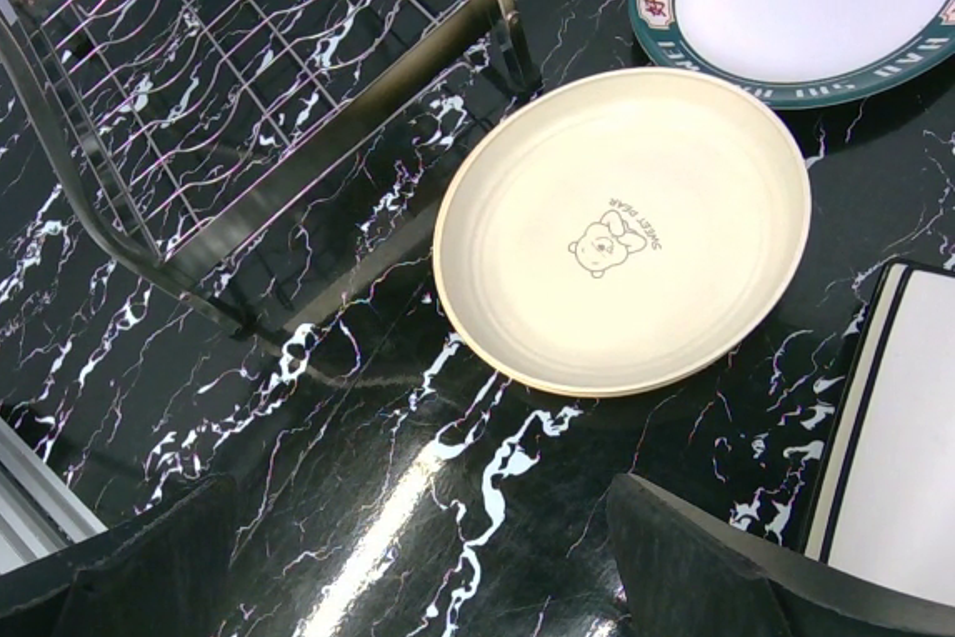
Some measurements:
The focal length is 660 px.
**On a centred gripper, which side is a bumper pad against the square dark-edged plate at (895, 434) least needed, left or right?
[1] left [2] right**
1

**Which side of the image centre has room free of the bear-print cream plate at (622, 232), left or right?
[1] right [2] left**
2

